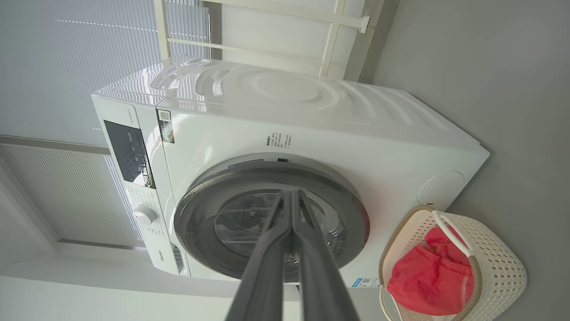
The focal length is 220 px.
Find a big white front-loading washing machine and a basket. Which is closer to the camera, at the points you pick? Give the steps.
Big white front-loading washing machine: pixel (228, 132), depth: about 42.0 cm
Basket: pixel (499, 273), depth: about 35.5 cm
Comparison: 35.5 < 42.0
Closer: basket
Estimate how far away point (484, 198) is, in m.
0.492
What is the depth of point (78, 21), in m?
1.092
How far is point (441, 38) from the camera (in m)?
0.675
